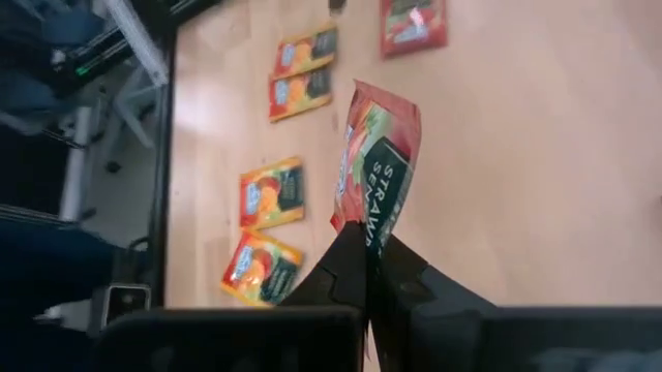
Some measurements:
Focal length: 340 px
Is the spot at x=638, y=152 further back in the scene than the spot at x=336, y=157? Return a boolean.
False
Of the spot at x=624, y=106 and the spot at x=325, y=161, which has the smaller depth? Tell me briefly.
The spot at x=624, y=106, I think.
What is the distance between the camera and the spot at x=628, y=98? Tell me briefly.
The depth is 235 mm.
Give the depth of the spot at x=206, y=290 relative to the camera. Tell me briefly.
Its depth is about 338 mm.
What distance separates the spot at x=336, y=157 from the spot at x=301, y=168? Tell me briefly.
Close to 38 mm.
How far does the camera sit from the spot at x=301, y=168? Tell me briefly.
That's 335 mm.
